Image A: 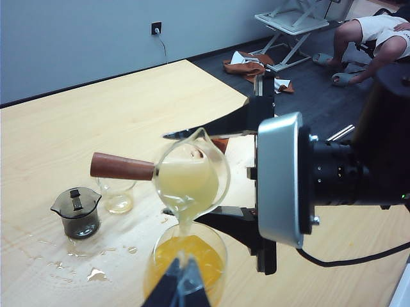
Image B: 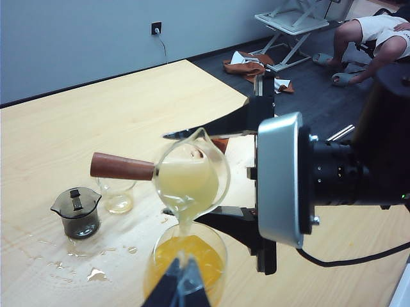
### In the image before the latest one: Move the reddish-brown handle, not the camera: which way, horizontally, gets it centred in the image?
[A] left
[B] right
B

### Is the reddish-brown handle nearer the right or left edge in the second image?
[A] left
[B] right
A

